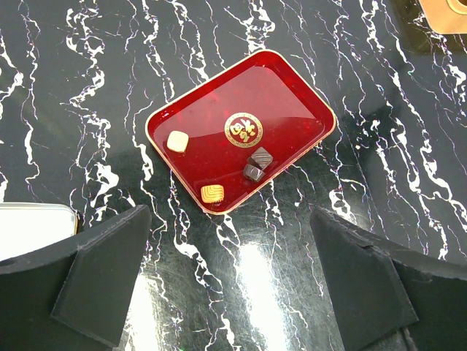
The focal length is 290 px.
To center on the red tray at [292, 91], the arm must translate right.
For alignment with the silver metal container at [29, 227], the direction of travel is left.
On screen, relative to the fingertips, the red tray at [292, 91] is higher.
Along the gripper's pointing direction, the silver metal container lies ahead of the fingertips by 3.5 inches.
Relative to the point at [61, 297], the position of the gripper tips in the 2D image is higher.
